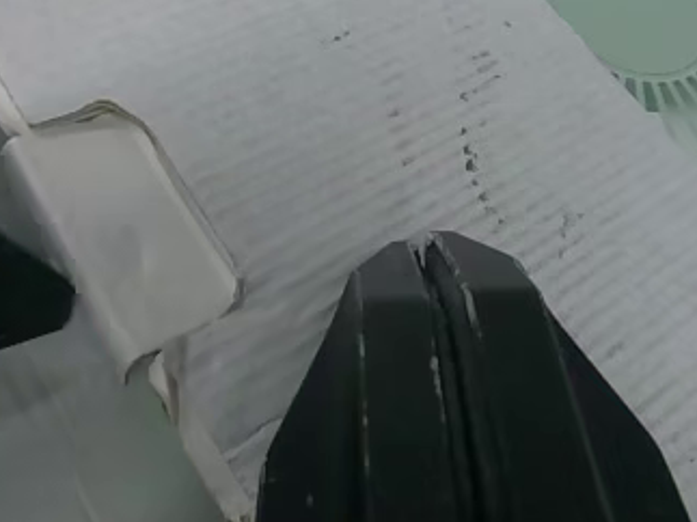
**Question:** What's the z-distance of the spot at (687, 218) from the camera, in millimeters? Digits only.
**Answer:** 116

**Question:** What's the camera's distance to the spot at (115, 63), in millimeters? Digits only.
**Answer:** 105

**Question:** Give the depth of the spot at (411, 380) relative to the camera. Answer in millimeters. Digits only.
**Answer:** 73

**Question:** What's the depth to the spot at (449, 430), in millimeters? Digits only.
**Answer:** 68

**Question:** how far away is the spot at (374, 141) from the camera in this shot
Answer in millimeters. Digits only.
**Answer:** 111

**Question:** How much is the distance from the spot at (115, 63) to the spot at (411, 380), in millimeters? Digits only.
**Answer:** 59

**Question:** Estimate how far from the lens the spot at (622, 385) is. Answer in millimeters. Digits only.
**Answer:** 101

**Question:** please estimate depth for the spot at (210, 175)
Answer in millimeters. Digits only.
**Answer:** 102

